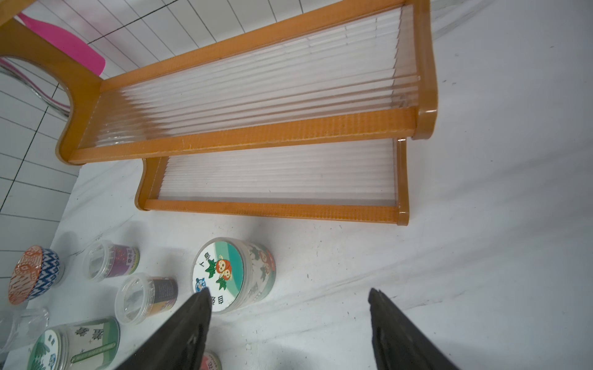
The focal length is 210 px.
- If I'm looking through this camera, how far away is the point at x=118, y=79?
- Roughly 35.4 cm from the viewpoint.
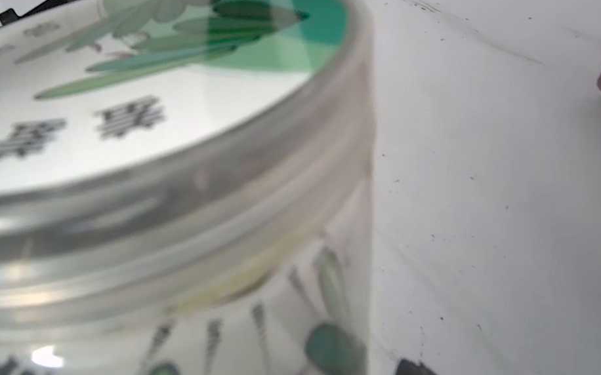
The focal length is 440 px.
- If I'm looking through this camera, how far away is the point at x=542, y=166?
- Roughly 37.1 cm from the viewpoint.
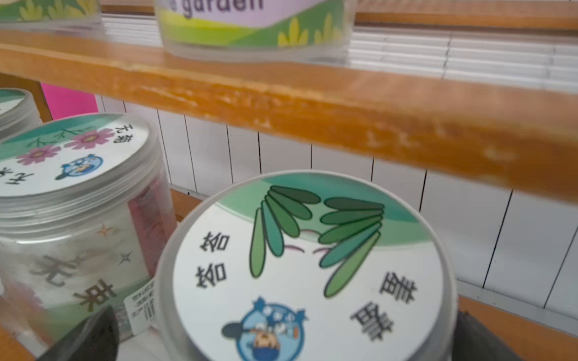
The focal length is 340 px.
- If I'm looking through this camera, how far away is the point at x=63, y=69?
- Roughly 8.5 cm from the viewpoint.
